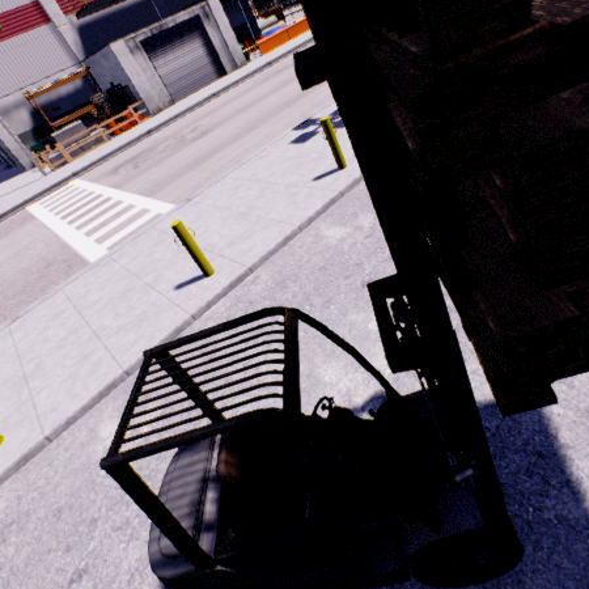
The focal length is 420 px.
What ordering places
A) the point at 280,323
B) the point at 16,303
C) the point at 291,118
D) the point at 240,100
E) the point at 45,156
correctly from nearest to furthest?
the point at 280,323 < the point at 16,303 < the point at 291,118 < the point at 240,100 < the point at 45,156

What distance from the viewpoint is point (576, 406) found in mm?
3648

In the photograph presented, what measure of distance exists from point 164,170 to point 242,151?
4138 mm

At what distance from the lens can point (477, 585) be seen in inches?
122

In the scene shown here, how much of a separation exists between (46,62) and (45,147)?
6.39 m

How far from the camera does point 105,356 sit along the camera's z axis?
740 cm

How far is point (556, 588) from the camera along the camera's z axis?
2.89m

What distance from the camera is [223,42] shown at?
101 feet

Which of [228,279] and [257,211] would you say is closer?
[228,279]

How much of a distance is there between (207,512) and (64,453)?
13.3 feet

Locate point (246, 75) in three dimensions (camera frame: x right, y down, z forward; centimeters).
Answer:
(-323, -1511, 2793)

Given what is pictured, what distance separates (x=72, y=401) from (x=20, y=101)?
111 ft

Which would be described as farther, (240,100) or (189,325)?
(240,100)

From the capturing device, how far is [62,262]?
13154 mm

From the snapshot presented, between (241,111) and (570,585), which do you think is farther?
(241,111)

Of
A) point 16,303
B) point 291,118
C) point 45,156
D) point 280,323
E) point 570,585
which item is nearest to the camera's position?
point 280,323

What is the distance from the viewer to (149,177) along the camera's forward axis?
17.1 metres

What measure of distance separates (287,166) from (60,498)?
8.33 metres

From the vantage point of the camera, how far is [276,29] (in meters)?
43.0

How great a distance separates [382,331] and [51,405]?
6550 mm

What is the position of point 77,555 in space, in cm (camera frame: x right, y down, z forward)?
(-226, 273, 484)

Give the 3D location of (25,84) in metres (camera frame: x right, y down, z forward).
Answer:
(-19.78, -15.66, 31.38)

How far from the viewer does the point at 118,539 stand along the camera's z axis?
4.76m
